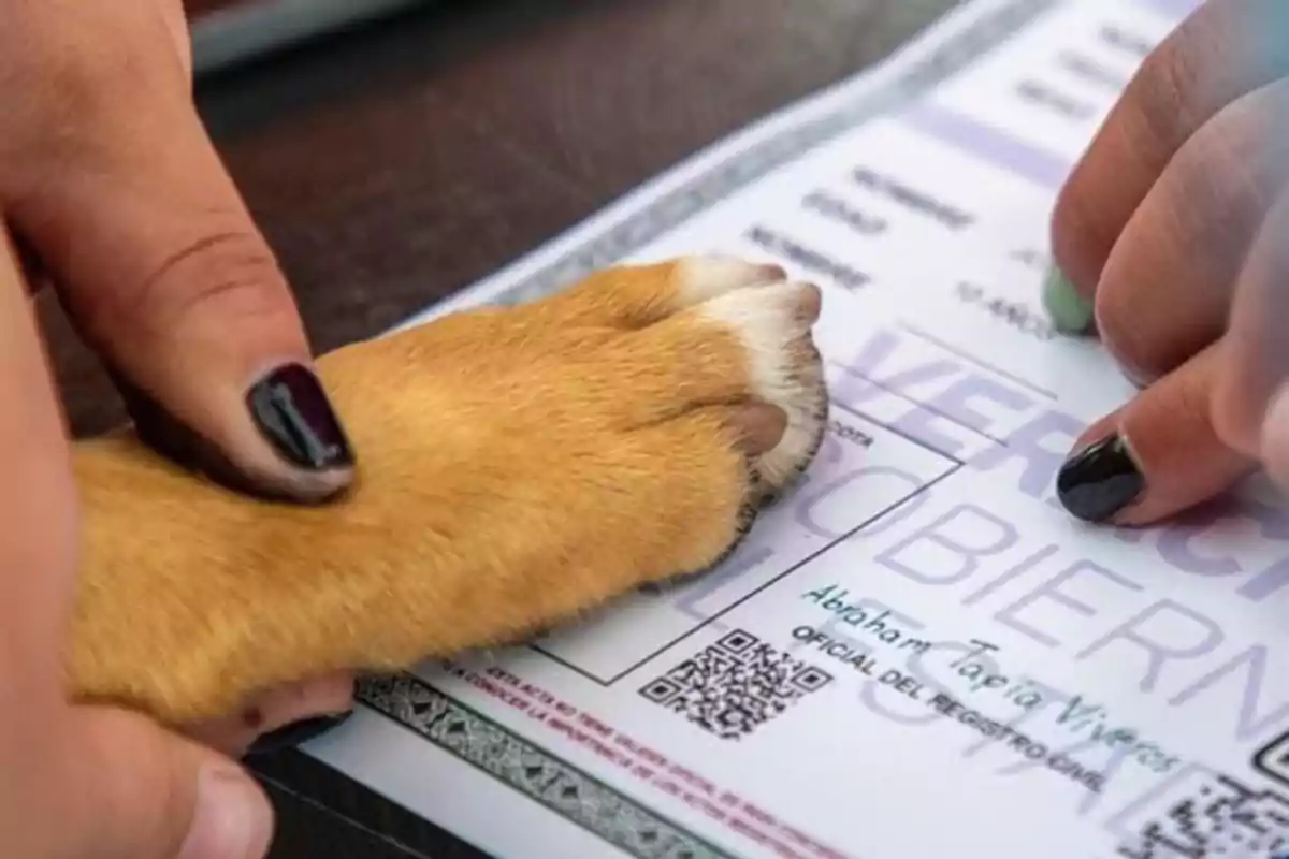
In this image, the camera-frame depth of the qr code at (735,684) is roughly 0.36 m.
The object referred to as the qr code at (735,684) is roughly 0.02 m long.
